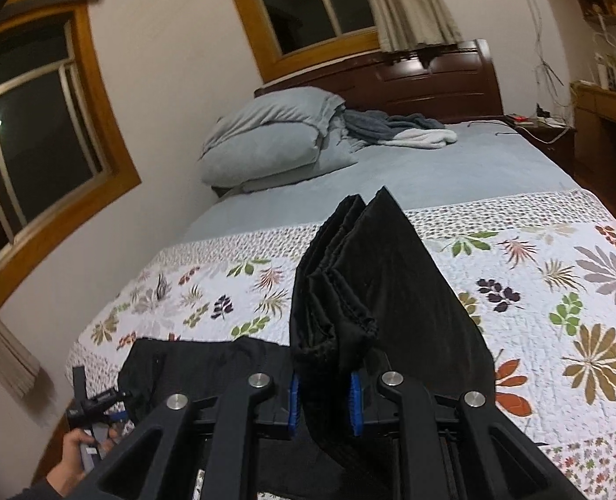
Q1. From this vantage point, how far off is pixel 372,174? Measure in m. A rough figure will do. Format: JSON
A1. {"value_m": 1.09}

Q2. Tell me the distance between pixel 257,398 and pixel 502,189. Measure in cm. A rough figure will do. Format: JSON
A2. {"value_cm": 87}

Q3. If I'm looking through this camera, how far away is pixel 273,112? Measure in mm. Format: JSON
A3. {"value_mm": 1195}

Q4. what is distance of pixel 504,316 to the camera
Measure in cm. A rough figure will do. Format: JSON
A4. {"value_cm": 34}

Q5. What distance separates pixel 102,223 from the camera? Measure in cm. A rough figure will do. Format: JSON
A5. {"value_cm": 130}

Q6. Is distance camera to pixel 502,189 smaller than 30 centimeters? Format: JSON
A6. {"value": false}

